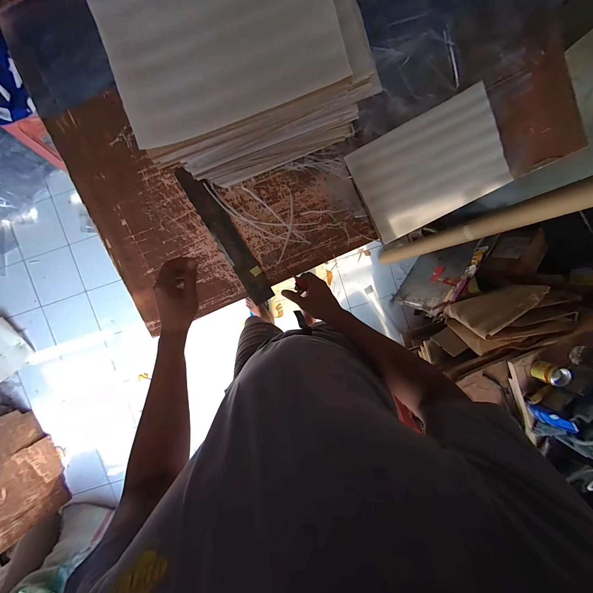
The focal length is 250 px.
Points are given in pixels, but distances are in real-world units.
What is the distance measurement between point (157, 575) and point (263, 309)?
1338 mm

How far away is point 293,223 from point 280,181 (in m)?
0.110

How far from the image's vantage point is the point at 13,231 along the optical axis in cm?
159.4

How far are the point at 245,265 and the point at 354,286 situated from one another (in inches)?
40.02

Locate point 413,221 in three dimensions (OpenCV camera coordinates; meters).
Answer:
(0.291, -0.185, 0.633)

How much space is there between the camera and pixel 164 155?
423mm

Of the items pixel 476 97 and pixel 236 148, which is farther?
pixel 476 97

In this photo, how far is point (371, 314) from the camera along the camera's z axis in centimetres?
155.8

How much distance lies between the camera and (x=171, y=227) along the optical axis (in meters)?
0.656

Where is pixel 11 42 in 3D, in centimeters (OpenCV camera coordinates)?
(-69.1, -61.7, 61.8)

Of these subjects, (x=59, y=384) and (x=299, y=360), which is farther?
(x=59, y=384)

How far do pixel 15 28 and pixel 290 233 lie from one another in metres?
0.839

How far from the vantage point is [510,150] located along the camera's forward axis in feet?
2.128

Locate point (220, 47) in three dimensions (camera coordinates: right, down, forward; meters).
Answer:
(-0.114, -0.376, 0.384)

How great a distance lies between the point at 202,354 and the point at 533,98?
1.603 m

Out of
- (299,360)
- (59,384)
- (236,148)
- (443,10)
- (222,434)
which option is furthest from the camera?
(59,384)

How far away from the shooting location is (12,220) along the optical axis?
1.569 meters

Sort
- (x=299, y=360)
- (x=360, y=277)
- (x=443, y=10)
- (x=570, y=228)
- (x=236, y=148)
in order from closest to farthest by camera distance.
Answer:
(x=299, y=360), (x=236, y=148), (x=443, y=10), (x=570, y=228), (x=360, y=277)

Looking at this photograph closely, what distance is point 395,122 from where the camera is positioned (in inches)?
24.98

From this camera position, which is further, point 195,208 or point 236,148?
point 195,208

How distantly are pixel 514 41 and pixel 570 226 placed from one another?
0.697 meters

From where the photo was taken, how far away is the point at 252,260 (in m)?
0.662

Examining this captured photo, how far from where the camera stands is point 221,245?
0.659m
